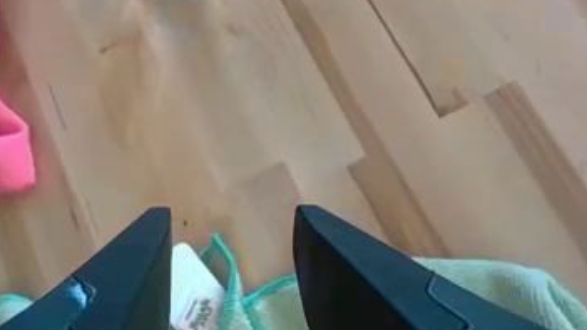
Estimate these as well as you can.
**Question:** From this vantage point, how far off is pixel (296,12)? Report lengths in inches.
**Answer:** 13.4 inches

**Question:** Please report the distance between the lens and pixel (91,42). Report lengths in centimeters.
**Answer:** 35.9 centimeters

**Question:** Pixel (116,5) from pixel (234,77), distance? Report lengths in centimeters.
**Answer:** 10.2 centimeters

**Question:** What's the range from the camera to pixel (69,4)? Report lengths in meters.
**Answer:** 0.364 meters

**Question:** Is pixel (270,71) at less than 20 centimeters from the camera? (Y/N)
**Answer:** N

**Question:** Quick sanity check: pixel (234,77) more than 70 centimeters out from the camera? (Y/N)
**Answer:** N

